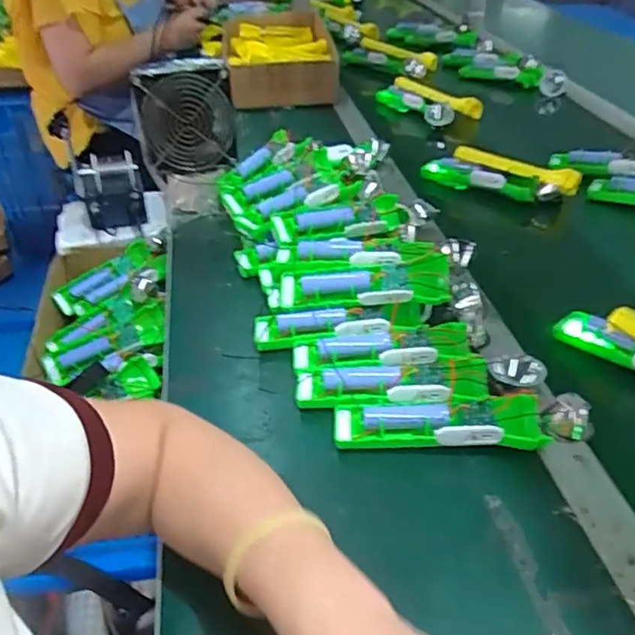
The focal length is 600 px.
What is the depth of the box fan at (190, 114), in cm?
78.2
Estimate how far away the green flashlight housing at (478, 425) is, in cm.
48.2
